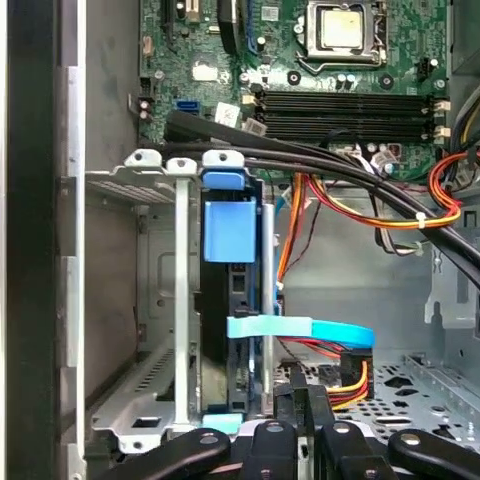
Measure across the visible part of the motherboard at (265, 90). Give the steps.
True size ≈ 24.4 cm
Endpoints: (140, 90), (447, 90)
Size in the image = 447 - 140 = 307 px
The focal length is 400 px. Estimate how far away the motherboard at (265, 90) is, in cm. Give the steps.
Distance from the camera = focal length × true size / size in the image = 400 × 24.4 / 307 = 31.8 cm
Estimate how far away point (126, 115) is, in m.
0.278
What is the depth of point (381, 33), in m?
0.312
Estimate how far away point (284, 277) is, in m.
0.327
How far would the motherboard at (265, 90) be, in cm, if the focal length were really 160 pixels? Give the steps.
Distance from the camera = focal length × true size / size in the image = 160 × 24.4 / 307 = 12.7 cm
